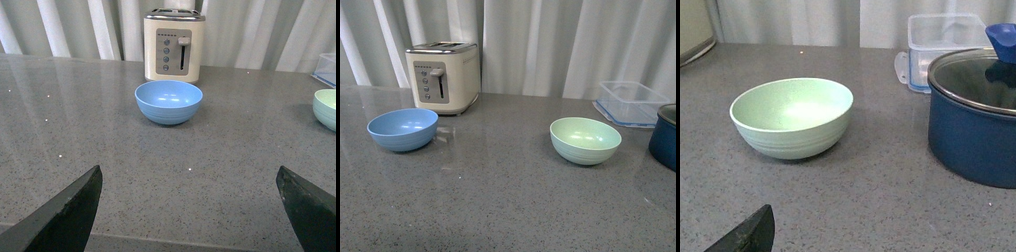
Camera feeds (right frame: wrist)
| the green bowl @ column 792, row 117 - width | 5 inches. |
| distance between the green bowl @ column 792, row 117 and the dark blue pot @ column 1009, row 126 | 10 inches. |
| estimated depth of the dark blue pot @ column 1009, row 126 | 12 inches. |
